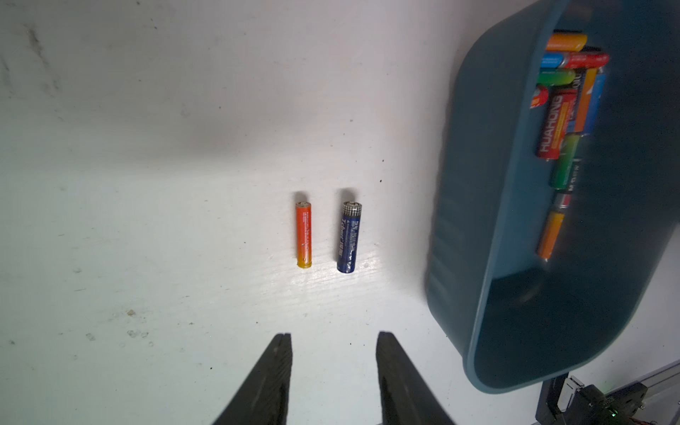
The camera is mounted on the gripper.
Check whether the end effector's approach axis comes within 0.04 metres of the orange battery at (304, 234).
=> yes
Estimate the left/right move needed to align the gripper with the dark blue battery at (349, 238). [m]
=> Around 0.008 metres right.
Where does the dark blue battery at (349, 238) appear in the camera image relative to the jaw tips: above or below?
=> In the camera image, the dark blue battery at (349, 238) is above the jaw tips.
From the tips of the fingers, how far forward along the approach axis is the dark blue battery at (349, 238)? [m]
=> Roughly 0.075 metres.
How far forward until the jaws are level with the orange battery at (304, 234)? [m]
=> Still 0.072 metres.
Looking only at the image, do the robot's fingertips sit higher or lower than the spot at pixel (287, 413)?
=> The robot's fingertips are higher in the image.
